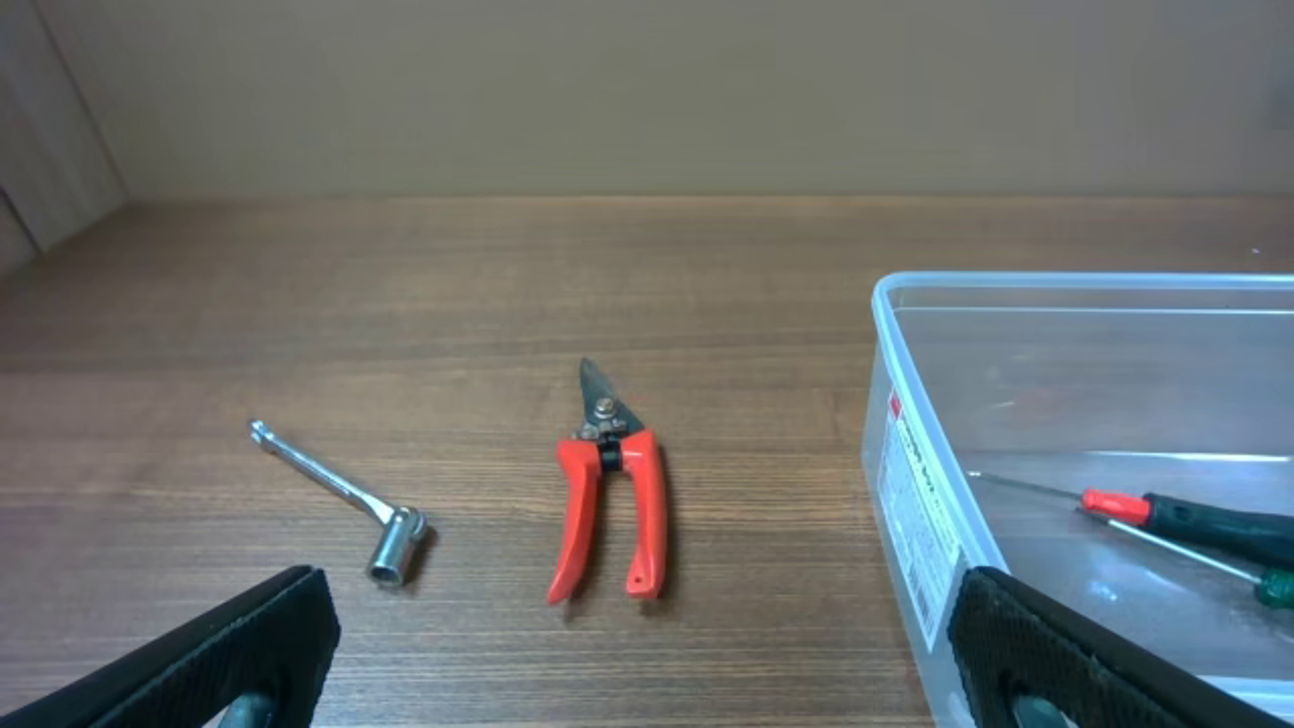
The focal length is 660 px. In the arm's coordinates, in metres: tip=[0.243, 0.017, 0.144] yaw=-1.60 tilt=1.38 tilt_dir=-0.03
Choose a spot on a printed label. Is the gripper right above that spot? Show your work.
Printed label: pixel (927, 547)
Where the gripper would land: below the picture
Offset right in the picture ≈ 0.088 m
Offset up in the picture ≈ 0.076 m
Picture right, in the arm's axes = (cos(yaw), sin(yaw)) = (cos(-1.60), sin(-1.60)) = (-0.029, -1.000)
Picture up, in the arm's axes = (-sin(yaw), cos(yaw)) = (1.000, -0.029)
Move = offset right × picture right + offset up × picture up = 0.088 × (-0.029, -1.000) + 0.076 × (1.000, -0.029) = (0.073, -0.090) m
New position = tip + move = (0.243, 0.017) + (0.073, -0.090) = (0.316, -0.073) m
Length of the move = √(0.073² + (-0.090)²) = 0.116 m
Lined up (within 0.02 m)? 0.116 ≥ 0.02, so no
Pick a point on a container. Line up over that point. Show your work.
Container: pixel (1066, 381)
Where the gripper would land: below the picture
Offset right in the picture ≈ 0.196 m
Offset up in the picture ≈ 0.186 m
Picture right, in the arm's axes = (cos(yaw), sin(yaw)) = (cos(-1.60), sin(-1.60)) = (-0.029, -1.000)
Picture up, in the arm's axes = (-sin(yaw), cos(yaw)) = (1.000, -0.029)
Move = offset right × picture right + offset up × picture up = 0.196 × (-0.029, -1.000) + 0.186 × (1.000, -0.029) = (0.180, -0.201) m
New position = tip + move = (0.243, 0.017) + (0.180, -0.201) = (0.423, -0.184) m
Length of the move = √(0.180² + (-0.201)²) = 0.270 m
Lined up already (within 0.02 m)? 0.270 ≥ 0.02, so no
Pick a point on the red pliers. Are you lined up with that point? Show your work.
Red pliers: pixel (613, 443)
Where the gripper would land: below the picture
Offset right in the picture ≈ -0.022 m
Offset up in the picture ≈ 0.189 m
Picture right, in the arm's axes = (cos(yaw), sin(yaw)) = (cos(-1.60), sin(-1.60)) = (-0.029, -1.000)
Picture up, in the arm's axes = (-sin(yaw), cos(yaw)) = (1.000, -0.029)
Move = offset right × picture right + offset up × picture up = -0.022 × (-0.029, -1.000) + 0.189 × (1.000, -0.029) = (0.190, 0.017) m
New position = tip + move = (0.243, 0.017) + (0.190, 0.017) = (0.433, 0.034) m
Length of the move = √(0.190² + 0.017²) = 0.191 m
Lined up (within 0.02 m)? 0.191 ≥ 0.02, so no
